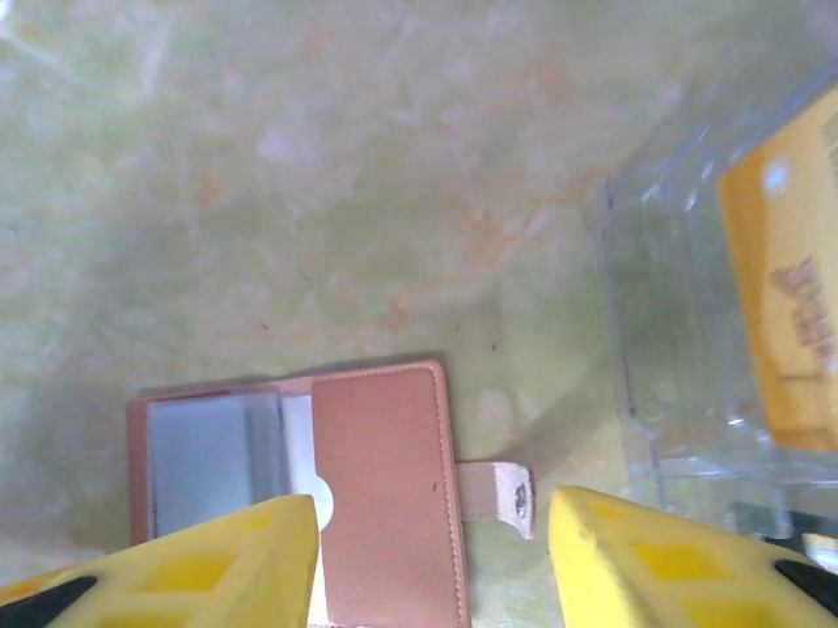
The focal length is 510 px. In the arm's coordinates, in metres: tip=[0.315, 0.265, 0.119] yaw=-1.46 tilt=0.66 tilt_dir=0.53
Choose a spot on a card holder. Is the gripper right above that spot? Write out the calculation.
Card holder: at (390, 569)
Spot straight below the gripper: (518, 450)
Error right in the image ≈ -0.054 m
Error up in the image ≈ -0.047 m
Image right, in the arm's axes = (cos(yaw), sin(yaw)) = (cos(-1.46), sin(-1.46)) = (0.111, -0.994)
Image up, in the arm's axes = (-sin(yaw), cos(yaw)) = (0.994, 0.111)
Move = error right × image right + error up × image up = -0.054 × (0.111, -0.994) + (-0.047) × (0.994, 0.111) = (-0.053, 0.048) m
Target = tip + move = (0.315, 0.265) + (-0.053, 0.048) = (0.262, 0.313) m
Distance to move = √((-0.053)² + 0.048²) = 0.072 m
Lined up (within 0.02 m)? 0.072 ≥ 0.02, so no
